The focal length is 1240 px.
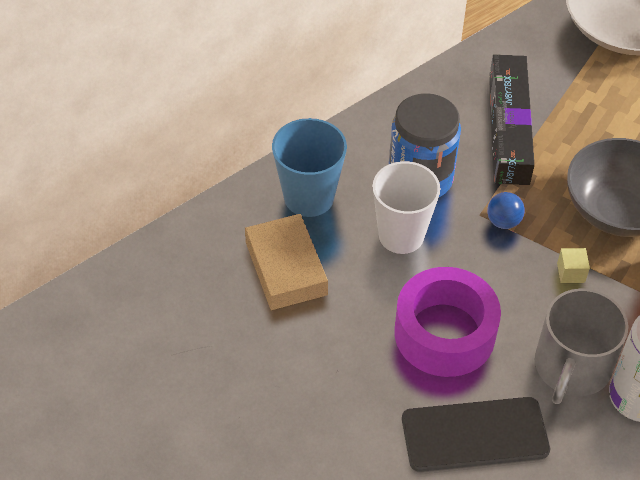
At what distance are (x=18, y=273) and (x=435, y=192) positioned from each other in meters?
0.81

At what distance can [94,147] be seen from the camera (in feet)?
6.03

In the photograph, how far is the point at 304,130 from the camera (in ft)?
4.73

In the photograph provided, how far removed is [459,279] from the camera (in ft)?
4.43

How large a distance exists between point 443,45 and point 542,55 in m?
0.67

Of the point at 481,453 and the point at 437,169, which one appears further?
the point at 437,169

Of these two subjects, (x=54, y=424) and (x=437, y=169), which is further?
(x=437, y=169)

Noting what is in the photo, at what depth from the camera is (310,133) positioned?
56.87 inches

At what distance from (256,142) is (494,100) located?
2.154ft

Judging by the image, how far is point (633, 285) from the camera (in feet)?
4.61

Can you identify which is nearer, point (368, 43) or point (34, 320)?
point (34, 320)

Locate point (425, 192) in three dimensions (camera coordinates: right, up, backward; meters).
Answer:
(0.120, 0.054, -1.412)

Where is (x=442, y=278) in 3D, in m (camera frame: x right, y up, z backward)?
(0.133, -0.042, -1.352)

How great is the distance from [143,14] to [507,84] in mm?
524

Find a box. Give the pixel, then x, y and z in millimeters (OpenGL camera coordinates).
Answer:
(511, 120), at (232, 145, -1504)

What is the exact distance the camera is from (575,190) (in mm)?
1464

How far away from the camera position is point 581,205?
1.42 m

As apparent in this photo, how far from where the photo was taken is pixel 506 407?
130.2 cm
